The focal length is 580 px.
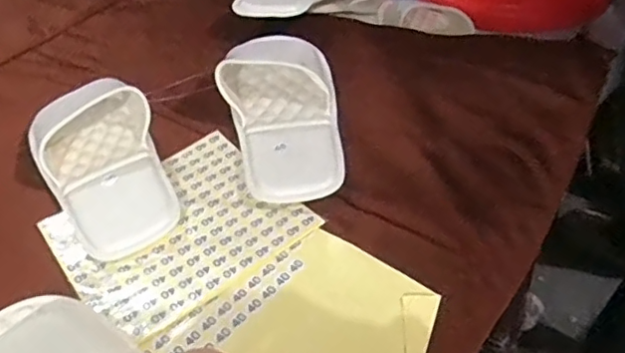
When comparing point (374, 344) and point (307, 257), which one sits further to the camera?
point (307, 257)

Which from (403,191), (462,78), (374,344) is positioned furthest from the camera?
(462,78)

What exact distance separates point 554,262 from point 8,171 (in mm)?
1241

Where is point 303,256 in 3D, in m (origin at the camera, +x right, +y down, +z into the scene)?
(-0.007, 0.057, 0.410)

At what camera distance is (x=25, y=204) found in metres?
0.479

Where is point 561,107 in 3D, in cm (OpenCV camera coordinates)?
(21.6, -6.0, 50.2)

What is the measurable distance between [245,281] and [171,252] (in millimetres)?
64

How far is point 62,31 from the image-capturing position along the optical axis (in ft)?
2.341

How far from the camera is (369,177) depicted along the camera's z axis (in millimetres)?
464

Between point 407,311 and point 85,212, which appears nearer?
point 407,311

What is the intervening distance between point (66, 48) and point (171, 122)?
231 millimetres

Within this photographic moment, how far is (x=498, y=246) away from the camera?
1.334 feet

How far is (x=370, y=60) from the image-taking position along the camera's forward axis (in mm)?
577

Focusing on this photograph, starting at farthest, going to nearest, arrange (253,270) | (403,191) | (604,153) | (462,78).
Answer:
(604,153) → (462,78) → (403,191) → (253,270)

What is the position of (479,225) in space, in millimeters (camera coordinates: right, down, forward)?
(120, 35, 416)

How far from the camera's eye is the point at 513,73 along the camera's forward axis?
527 mm

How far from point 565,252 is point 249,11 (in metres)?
1.064

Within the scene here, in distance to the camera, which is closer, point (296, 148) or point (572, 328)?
point (296, 148)

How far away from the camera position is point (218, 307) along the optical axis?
386mm

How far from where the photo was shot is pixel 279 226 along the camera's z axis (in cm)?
43.4

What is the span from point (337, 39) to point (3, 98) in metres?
0.350

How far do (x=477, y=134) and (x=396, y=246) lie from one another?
0.465ft

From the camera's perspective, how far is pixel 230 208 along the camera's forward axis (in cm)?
45.6
